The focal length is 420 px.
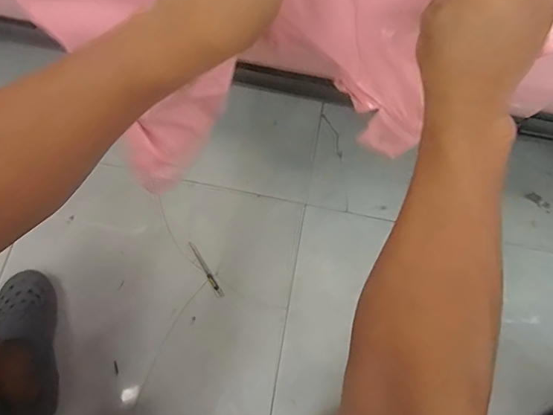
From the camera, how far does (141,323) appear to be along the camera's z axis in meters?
0.824

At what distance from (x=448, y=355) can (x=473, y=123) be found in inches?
5.94

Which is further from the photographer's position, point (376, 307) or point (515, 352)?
point (515, 352)

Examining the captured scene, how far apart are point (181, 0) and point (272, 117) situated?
70.5 cm

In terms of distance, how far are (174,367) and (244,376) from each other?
0.138 metres

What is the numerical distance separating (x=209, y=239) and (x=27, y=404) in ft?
1.467

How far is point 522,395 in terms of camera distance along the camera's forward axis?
0.859 metres

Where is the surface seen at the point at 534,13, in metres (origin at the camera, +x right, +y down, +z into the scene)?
(0.156, -0.118, 0.265)

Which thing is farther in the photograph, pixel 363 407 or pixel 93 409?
pixel 93 409

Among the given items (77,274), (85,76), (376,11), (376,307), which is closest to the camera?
(85,76)

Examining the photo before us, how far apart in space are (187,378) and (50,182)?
1.993 ft

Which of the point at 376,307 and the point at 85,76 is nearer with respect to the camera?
the point at 85,76

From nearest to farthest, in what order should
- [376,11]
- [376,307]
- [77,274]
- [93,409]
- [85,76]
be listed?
[85,76]
[376,307]
[376,11]
[93,409]
[77,274]

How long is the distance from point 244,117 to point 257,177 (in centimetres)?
14.3

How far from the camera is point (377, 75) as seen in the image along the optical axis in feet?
1.361

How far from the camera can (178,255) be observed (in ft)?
2.857

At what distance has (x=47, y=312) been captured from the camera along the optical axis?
772 millimetres

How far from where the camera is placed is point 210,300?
2.765 ft

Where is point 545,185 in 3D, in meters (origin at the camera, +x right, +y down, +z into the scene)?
(0.625, -0.051, 1.015)

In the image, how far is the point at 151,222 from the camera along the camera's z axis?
2.895 ft

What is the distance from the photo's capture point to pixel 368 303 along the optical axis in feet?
1.015

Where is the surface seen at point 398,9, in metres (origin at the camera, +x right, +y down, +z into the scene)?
(0.103, -0.169, 0.365)

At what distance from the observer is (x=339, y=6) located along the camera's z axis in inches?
14.67
